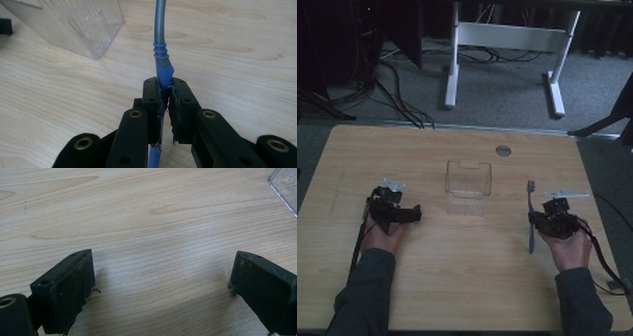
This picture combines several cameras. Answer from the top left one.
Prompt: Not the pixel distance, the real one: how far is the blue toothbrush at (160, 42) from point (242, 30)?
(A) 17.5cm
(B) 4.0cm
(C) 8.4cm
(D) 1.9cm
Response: (A)

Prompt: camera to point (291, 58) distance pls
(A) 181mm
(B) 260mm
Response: (A)

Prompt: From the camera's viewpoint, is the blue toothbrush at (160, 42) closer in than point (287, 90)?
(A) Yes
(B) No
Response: (A)

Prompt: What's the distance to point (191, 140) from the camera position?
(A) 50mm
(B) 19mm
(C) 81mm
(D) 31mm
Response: (C)

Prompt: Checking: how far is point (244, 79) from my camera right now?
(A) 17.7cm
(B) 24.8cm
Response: (A)

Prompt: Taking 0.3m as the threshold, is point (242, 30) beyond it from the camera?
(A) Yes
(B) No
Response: (B)

